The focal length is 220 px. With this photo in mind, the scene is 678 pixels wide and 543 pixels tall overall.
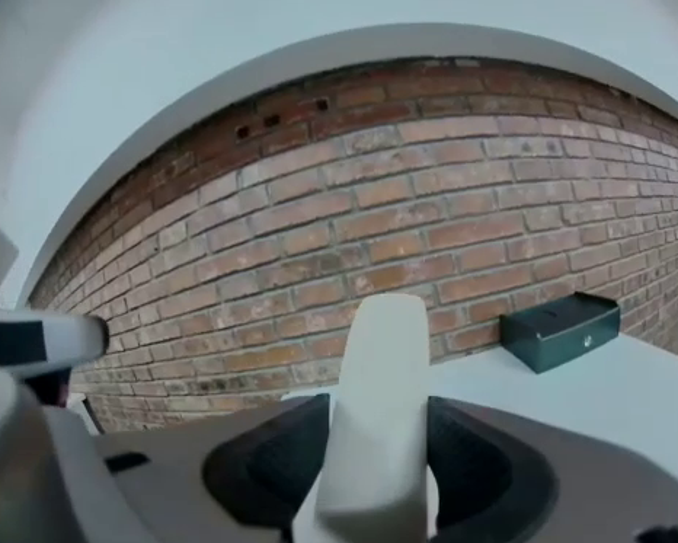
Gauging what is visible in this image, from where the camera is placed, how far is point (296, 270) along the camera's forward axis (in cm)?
48.3

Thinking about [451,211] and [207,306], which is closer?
[451,211]

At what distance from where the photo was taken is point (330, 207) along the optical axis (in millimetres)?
460

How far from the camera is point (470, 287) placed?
16.54 inches

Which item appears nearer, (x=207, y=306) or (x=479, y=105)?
(x=479, y=105)

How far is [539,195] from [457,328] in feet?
1.231

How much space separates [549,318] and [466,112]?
49.0cm

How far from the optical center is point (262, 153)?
1.568 feet

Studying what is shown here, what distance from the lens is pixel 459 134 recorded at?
40.1 cm

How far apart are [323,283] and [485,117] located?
0.535m

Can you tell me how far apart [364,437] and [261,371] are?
519 millimetres

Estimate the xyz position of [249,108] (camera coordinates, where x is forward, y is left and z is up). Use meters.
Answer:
(0.475, 0.231, 0.400)

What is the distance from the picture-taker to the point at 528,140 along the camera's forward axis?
0.369m

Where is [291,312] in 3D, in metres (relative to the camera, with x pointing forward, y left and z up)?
(0.493, 0.108, -0.091)

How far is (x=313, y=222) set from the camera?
470mm

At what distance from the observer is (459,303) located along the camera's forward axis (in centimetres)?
42.7

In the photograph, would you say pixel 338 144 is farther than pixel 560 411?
Yes

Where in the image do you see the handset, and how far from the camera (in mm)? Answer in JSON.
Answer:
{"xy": [379, 399], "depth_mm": 93}

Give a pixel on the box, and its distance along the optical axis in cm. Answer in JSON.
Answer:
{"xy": [562, 329], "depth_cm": 26.1}
